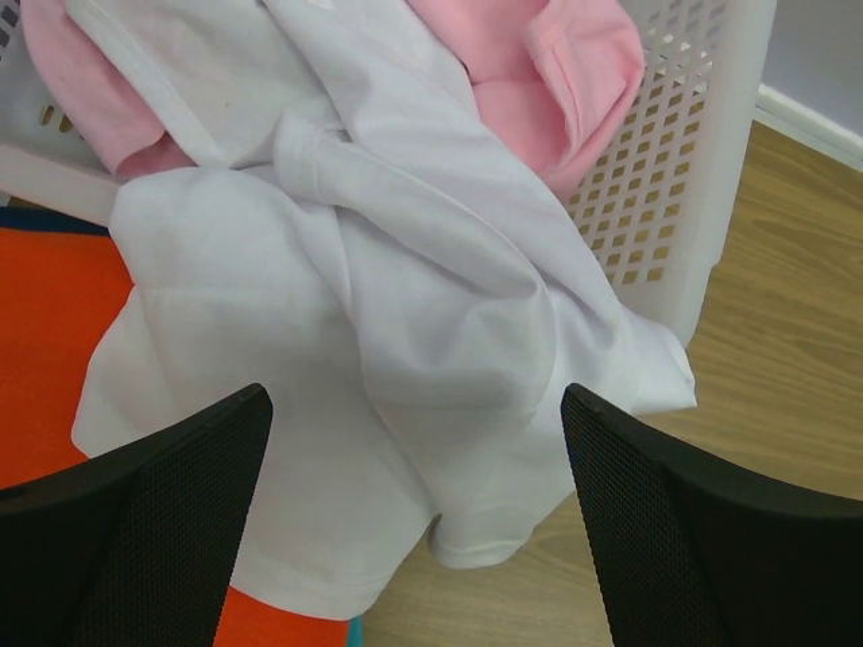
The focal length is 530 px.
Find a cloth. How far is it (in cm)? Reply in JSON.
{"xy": [414, 299], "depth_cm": 16.5}
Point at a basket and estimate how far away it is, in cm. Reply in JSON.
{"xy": [651, 209], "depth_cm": 24.4}
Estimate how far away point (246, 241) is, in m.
0.17
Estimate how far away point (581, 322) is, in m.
0.18
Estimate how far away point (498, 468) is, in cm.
19.0
